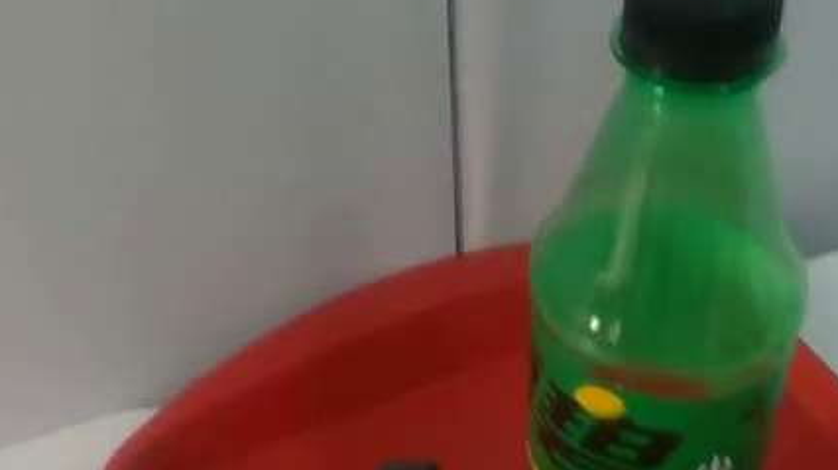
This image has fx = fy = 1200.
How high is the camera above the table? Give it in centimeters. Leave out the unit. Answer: 35.1
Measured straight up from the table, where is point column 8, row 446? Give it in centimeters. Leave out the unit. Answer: 0.0
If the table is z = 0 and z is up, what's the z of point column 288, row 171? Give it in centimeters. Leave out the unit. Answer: 9.3
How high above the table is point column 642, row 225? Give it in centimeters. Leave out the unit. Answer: 19.1
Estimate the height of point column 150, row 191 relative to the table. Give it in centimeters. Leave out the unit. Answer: 9.9
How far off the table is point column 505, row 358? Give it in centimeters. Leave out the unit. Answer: 0.0
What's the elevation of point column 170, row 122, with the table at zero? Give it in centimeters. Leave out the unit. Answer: 12.5
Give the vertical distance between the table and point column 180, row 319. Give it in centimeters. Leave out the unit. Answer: 3.9
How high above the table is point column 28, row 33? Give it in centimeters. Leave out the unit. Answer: 16.5
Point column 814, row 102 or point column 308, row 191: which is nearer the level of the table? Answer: point column 814, row 102
